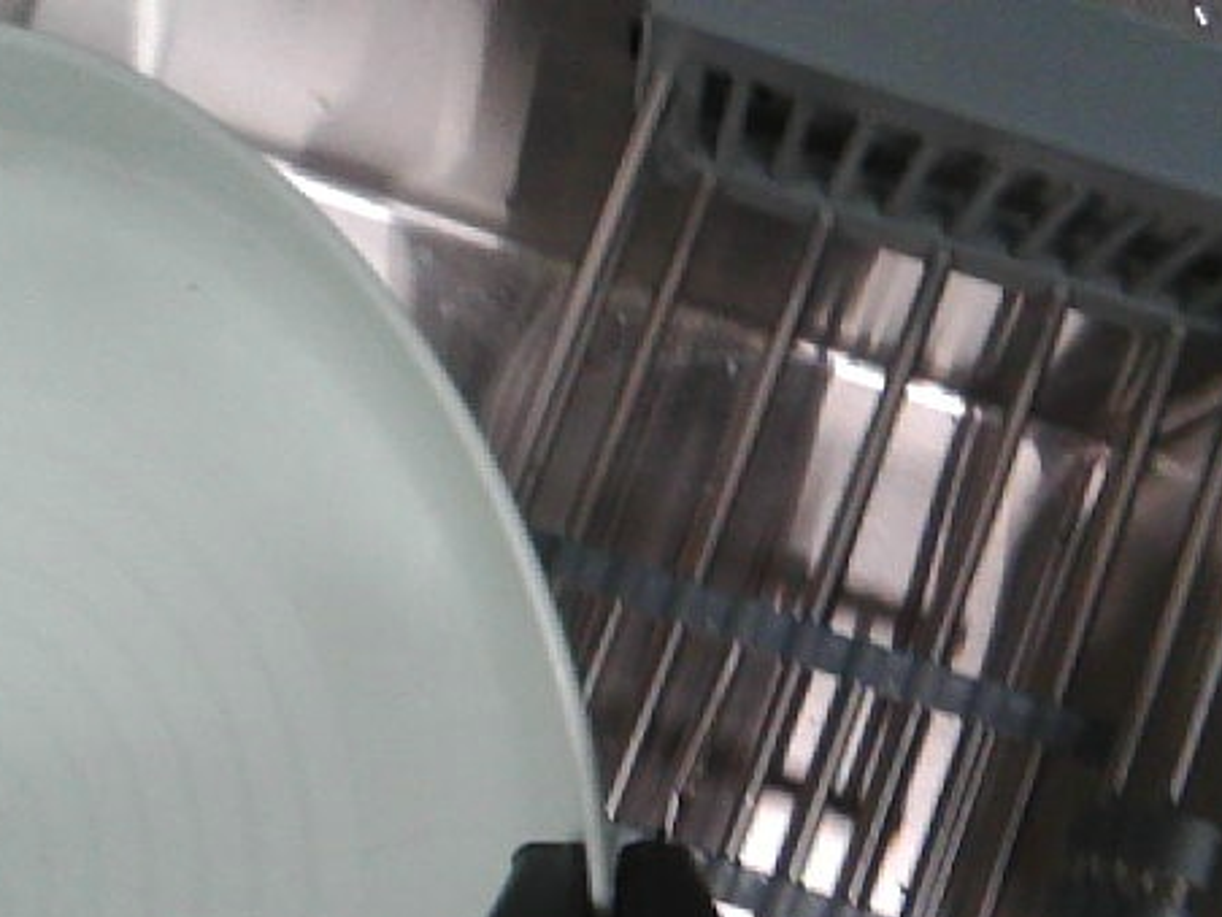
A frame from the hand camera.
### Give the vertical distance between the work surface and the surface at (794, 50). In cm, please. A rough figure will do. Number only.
0

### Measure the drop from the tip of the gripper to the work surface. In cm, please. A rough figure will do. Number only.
18

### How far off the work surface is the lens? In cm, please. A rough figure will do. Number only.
30

